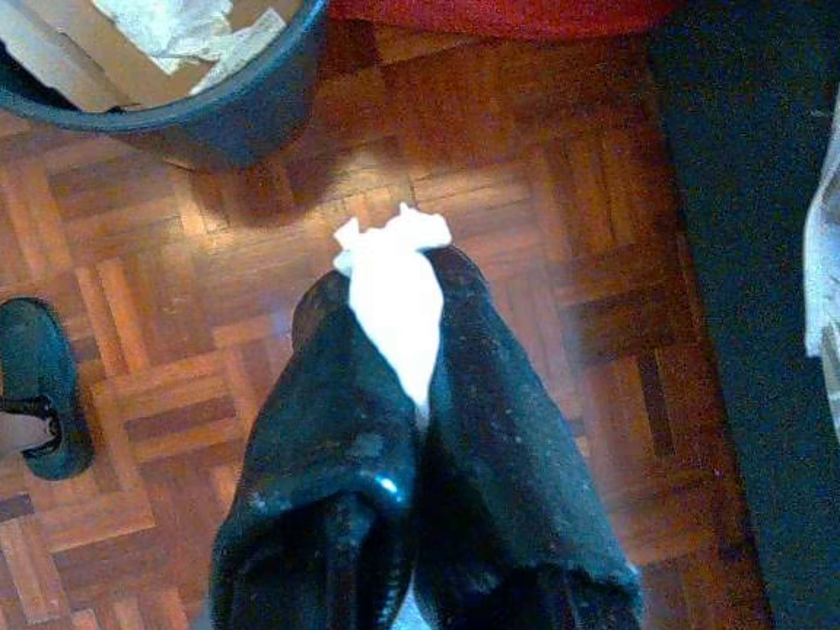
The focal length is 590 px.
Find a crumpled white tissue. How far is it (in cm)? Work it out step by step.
Location: (394, 293)
Edges: (349, 302), (442, 313)
Size in the image = sqrt((442 - 349)^2 + (313 - 302)^2) = 94 px
True size ≈ 1.0 cm
Distance = focal length * true size / size in the image = 590 * 1.0 / 94 = 6.3 cm
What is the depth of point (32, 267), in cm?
62.8
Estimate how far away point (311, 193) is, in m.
0.631
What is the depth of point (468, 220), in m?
0.640
